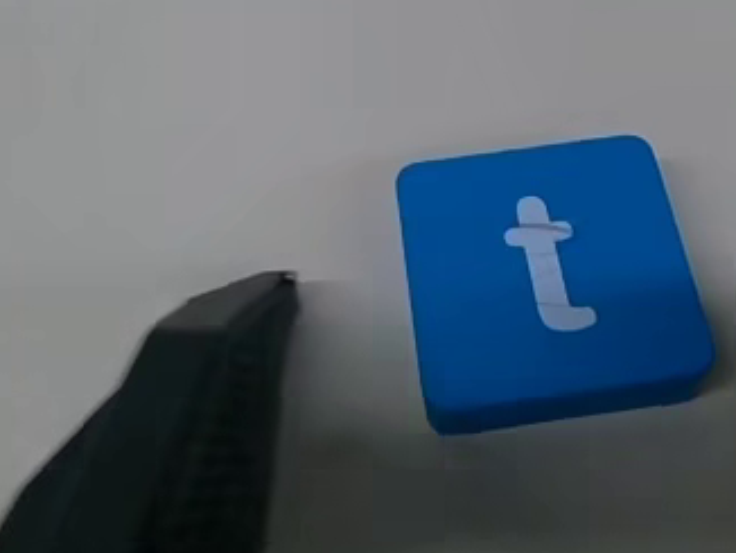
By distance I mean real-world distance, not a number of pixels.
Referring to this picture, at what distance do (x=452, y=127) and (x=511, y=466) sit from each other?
0.168ft

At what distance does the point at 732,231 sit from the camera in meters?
0.118

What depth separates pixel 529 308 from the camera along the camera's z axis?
105 mm

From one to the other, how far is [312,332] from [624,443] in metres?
0.041

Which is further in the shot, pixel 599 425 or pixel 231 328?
pixel 599 425

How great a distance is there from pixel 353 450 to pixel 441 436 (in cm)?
1.1

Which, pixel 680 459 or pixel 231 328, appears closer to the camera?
pixel 231 328

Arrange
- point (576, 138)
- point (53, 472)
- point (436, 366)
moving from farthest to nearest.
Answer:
point (576, 138), point (436, 366), point (53, 472)

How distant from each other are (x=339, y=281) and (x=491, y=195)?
0.93 inches

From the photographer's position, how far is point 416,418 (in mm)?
111

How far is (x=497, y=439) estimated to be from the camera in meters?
0.108

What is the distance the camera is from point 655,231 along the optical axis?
4.27 inches

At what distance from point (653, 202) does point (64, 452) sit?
0.075 meters

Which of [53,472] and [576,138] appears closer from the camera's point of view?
[53,472]

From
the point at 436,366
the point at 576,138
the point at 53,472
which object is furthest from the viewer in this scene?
the point at 576,138

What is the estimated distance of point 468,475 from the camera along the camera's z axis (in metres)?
0.106

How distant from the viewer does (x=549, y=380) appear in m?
0.101

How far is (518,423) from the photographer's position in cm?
10.7

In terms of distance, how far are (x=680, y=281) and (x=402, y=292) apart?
36 mm

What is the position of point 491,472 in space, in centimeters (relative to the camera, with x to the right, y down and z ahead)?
(1.5, 2.3, 10.6)

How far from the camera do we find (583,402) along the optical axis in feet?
0.337

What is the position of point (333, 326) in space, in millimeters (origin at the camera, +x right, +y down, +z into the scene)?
(-4, 6, 118)

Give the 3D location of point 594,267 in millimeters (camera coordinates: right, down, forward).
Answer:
(28, -1, 107)
